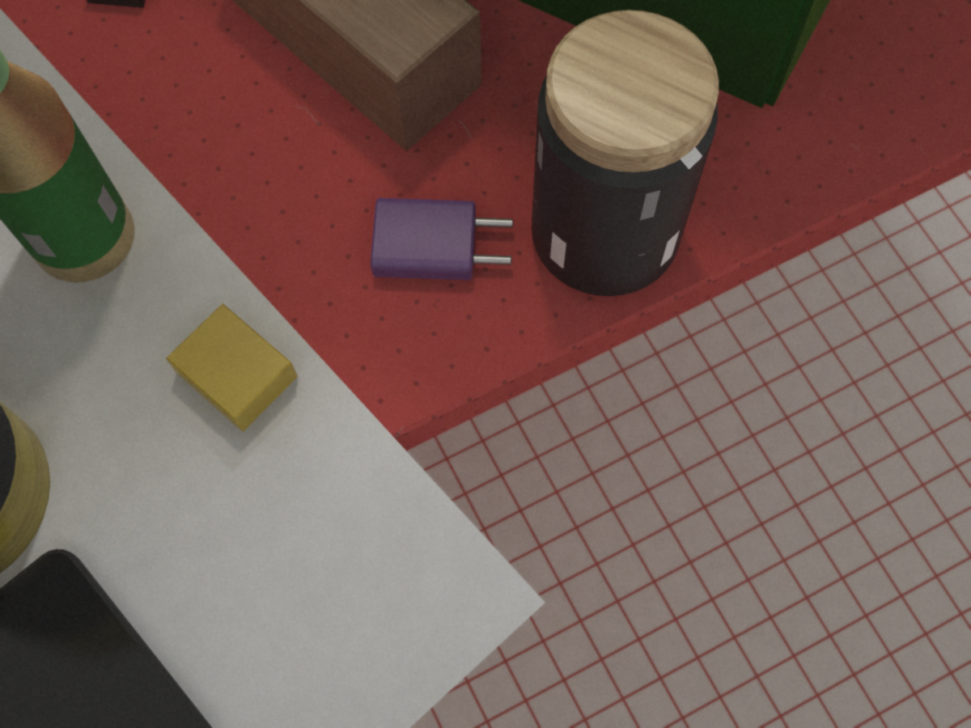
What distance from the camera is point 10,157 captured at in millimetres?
460

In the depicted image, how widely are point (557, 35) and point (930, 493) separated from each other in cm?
80.6

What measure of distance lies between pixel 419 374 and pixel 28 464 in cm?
16.9

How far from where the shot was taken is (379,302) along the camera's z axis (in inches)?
21.75

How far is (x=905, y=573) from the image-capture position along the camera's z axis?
1197 millimetres

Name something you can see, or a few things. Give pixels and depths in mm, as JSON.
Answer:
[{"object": "block", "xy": [232, 367], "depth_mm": 521}, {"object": "charger", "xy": [429, 239], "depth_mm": 547}]

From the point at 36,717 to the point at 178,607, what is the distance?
0.225 feet

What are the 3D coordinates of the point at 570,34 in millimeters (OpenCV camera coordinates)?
(32, -124, 452)

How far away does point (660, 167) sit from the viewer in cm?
44.6

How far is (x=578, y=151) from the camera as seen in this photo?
446 mm

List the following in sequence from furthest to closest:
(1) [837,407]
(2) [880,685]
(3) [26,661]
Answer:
1. (1) [837,407]
2. (2) [880,685]
3. (3) [26,661]

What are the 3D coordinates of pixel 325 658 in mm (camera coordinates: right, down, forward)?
(-66, 122, 496)

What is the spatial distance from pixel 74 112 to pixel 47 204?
117 mm

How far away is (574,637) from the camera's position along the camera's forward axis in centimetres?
117.9

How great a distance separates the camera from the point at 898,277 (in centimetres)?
131.1

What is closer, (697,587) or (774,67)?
(774,67)

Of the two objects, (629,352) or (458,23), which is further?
(629,352)

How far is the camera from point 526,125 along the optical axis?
1.918ft
